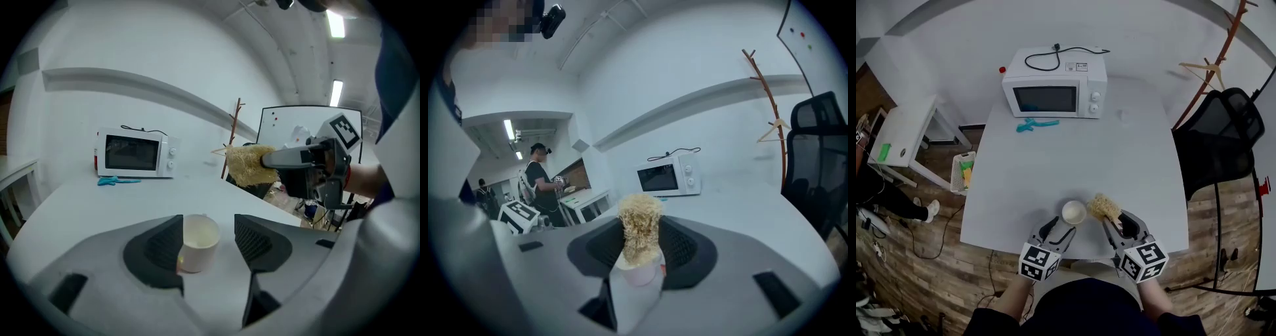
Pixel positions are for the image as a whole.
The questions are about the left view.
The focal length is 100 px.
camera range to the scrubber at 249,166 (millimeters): 153
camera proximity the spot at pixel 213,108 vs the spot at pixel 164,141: spot at pixel 164,141
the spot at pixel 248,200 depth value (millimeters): 506
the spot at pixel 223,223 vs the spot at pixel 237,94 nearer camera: spot at pixel 223,223
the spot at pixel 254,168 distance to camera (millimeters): 154
